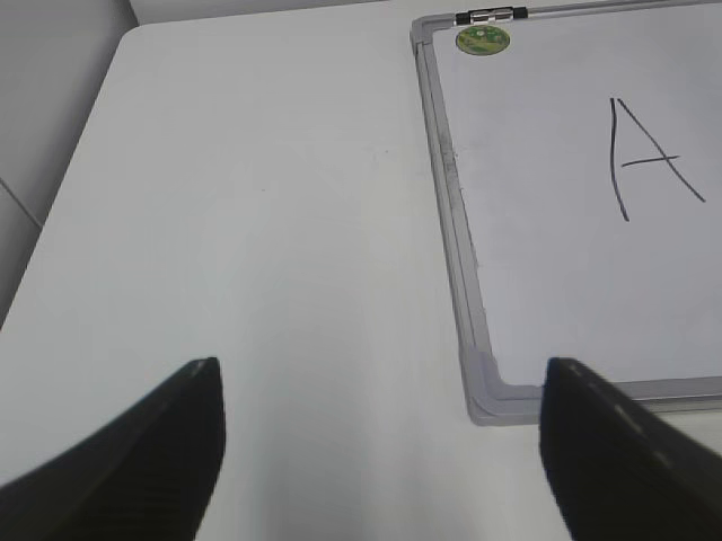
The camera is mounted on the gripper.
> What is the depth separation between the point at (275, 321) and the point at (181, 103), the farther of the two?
About 16.8cm.
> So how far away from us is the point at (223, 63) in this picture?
About 60.3cm.
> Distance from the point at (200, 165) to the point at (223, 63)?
About 15.8cm.
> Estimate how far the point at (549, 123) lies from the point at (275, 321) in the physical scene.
About 29.9cm.
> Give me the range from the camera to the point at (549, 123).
About 49.6cm.
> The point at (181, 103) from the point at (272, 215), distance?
About 19.3cm.
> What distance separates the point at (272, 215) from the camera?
About 46.0cm.
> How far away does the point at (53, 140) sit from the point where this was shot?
About 54.9cm.
